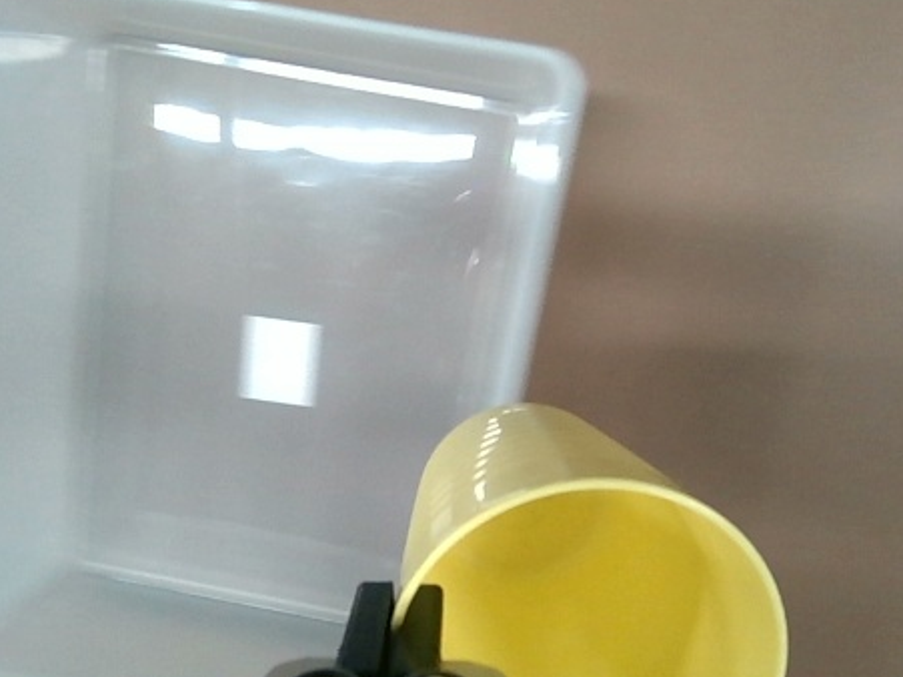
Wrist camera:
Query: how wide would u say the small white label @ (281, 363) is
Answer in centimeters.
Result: 4.1 centimeters
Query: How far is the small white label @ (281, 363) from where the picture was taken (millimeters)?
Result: 418 millimeters
